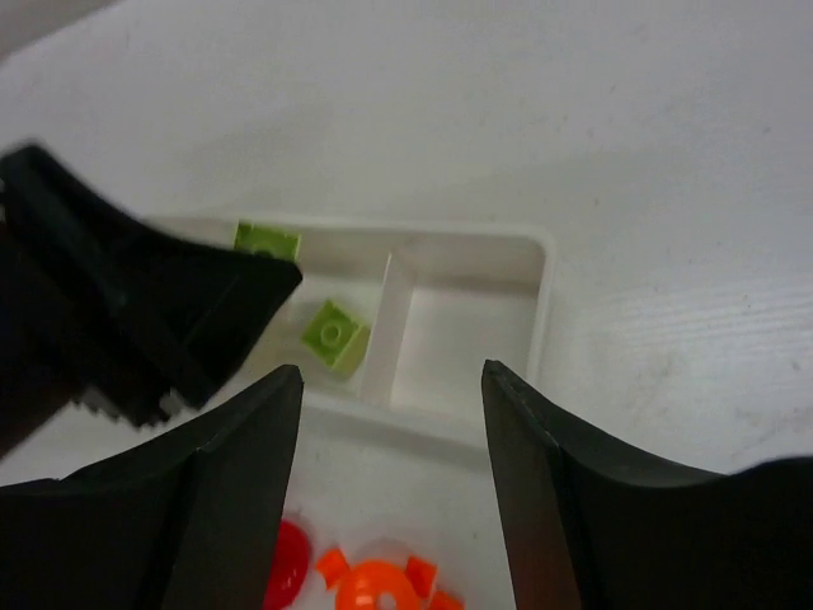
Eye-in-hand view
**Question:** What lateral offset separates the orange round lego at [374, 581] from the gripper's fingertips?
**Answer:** 1.3 cm to the left

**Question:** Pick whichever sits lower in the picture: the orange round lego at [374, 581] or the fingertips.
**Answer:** the orange round lego at [374, 581]

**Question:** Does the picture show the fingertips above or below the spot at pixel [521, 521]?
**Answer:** above

